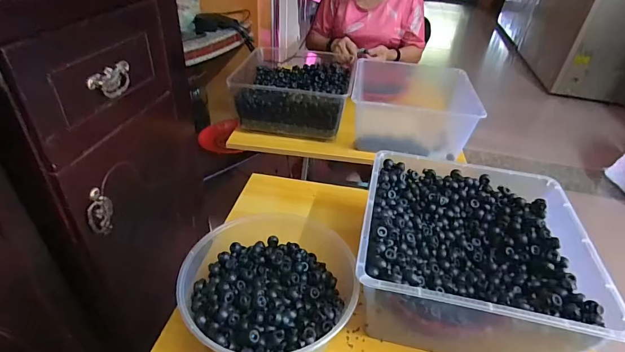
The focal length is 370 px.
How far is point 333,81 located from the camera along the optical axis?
0.991 metres

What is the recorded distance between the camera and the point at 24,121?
0.450 m

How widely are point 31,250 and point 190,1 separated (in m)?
1.088

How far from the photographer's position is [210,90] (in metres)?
1.656

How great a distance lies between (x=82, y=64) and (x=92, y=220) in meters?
0.243

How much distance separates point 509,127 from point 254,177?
1.956 m

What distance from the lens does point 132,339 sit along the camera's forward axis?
0.771 meters

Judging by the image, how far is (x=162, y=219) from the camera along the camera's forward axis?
0.792m

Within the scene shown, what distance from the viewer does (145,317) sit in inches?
30.97

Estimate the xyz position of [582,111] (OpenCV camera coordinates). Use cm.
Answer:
(146.9, -34.8, 199.0)

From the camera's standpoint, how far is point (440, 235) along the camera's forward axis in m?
0.560

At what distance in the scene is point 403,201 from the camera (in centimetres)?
58.8

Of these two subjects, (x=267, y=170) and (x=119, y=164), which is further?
(x=267, y=170)

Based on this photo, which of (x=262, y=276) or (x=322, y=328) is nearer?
(x=322, y=328)

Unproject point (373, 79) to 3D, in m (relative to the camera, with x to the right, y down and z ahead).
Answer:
(0.191, -0.305, 1.153)

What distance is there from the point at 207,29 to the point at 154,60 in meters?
0.700

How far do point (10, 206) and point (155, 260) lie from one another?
33.3 cm

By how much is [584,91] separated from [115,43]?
2.384 m

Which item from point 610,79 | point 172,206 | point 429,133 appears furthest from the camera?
point 610,79

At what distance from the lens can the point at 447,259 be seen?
20.93 inches

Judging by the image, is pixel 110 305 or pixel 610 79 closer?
pixel 110 305

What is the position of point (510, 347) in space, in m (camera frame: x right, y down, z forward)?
(0.265, 0.230, 0.491)

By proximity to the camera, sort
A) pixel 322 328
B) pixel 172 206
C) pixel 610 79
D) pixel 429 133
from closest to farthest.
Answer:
pixel 322 328
pixel 172 206
pixel 429 133
pixel 610 79
